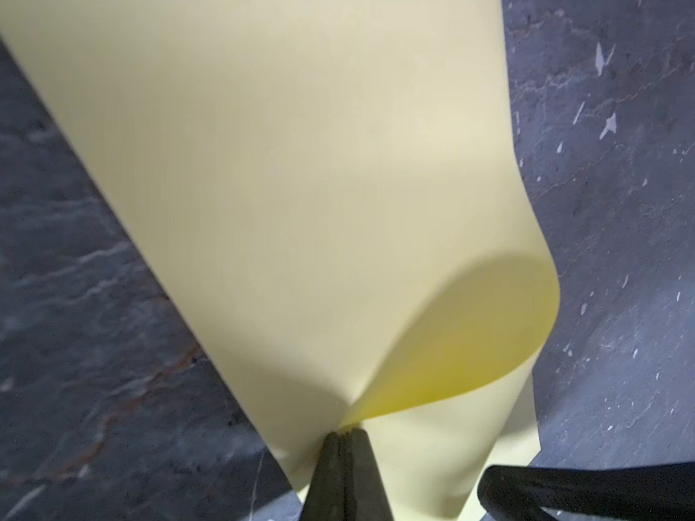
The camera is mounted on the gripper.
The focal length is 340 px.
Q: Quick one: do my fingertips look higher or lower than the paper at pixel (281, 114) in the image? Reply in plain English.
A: The fingertips are lower in the image.
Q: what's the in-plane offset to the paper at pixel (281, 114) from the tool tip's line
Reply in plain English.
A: Translate 12 millimeters to the left and 82 millimeters up.
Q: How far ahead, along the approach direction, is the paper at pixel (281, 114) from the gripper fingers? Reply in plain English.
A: 10 millimeters forward.
